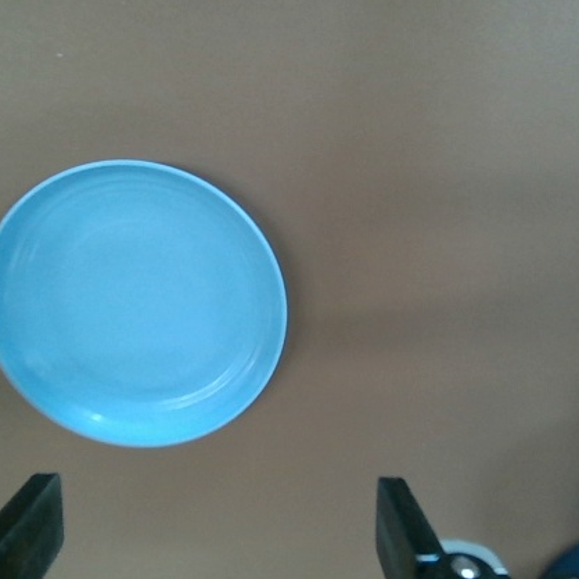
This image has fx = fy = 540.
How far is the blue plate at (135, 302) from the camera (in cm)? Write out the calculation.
Physical size ≈ 19.9 cm
Edges: (132, 161), (132, 445)
Size in the image = 445 - 161 = 284 px
Distance from the camera = focal length × physical size / size in the image = 540 × 19.9 / 284 = 37.8 cm
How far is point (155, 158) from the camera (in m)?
0.339
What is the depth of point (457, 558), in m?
0.106
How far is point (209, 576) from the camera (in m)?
0.449
